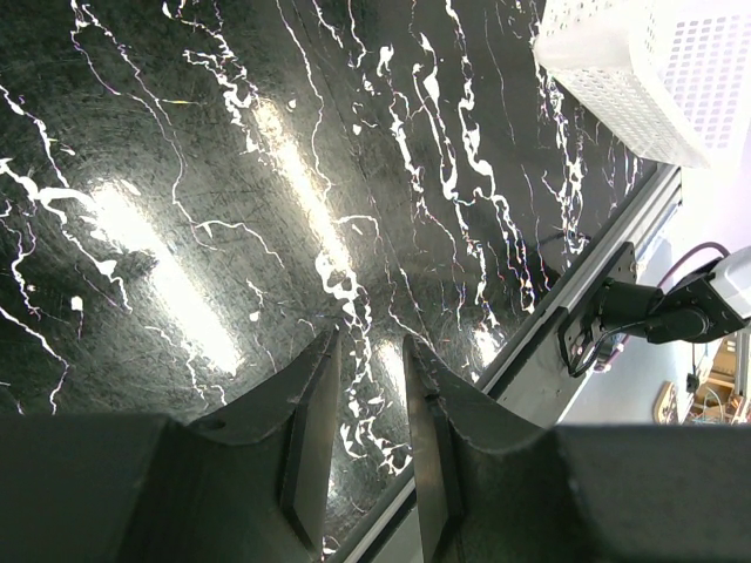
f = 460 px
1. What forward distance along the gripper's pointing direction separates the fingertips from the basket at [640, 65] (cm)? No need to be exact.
approx. 25 cm
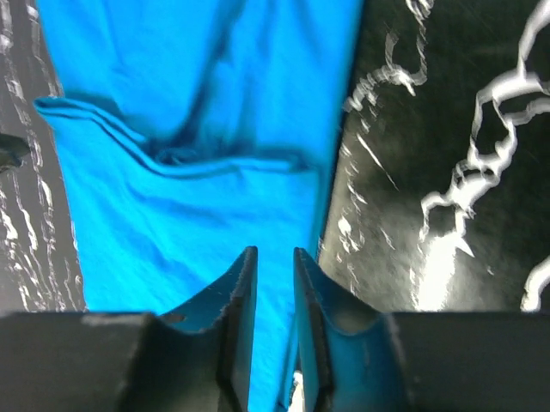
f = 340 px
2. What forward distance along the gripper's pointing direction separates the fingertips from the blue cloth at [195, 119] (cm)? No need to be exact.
approx. 9 cm
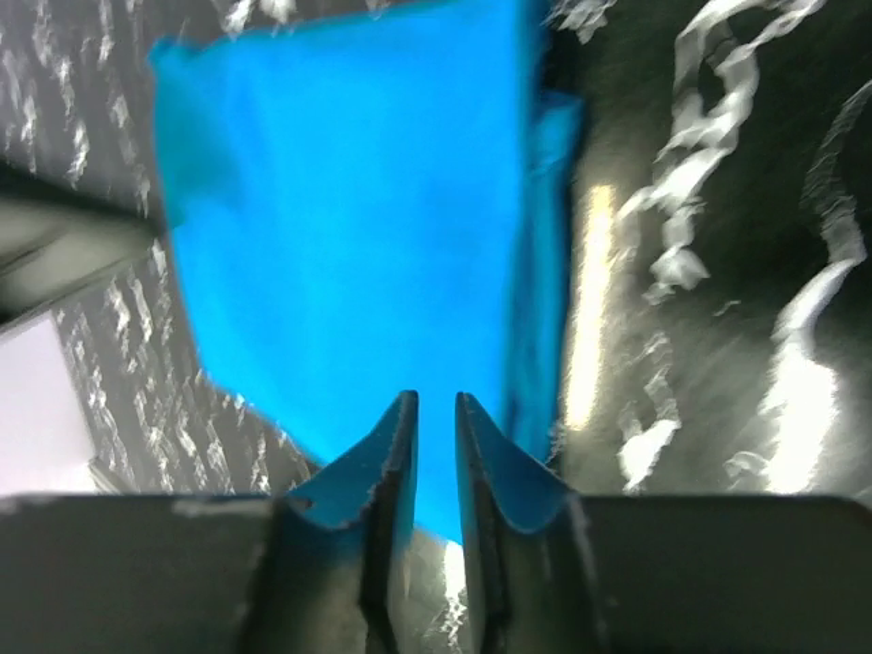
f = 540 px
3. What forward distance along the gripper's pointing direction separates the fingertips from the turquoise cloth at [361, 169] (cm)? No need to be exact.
approx. 10 cm
